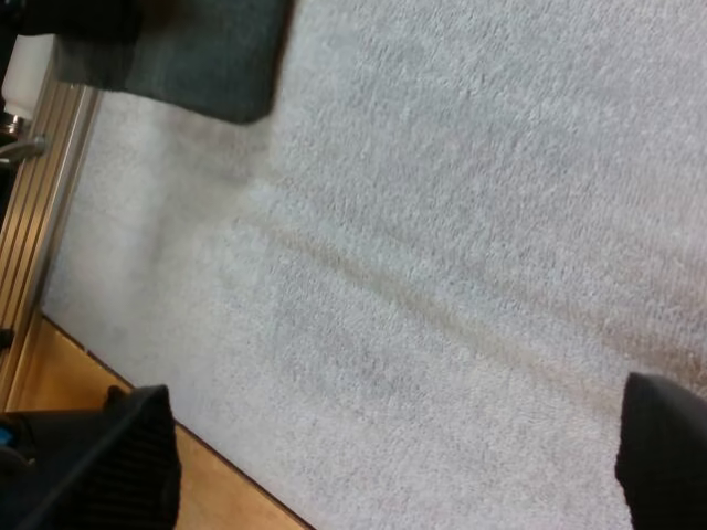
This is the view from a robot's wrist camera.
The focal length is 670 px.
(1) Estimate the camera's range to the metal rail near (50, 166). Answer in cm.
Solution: 62 centimeters
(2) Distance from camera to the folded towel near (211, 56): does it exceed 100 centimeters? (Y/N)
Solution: N
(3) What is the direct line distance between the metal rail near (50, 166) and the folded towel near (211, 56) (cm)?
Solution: 24 centimeters
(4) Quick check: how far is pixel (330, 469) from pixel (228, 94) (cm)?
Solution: 27 centimeters
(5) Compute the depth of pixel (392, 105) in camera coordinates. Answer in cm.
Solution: 42 centimeters
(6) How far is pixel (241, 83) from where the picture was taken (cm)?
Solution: 47 centimeters
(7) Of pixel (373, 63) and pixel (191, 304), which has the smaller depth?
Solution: Pixel (373, 63)
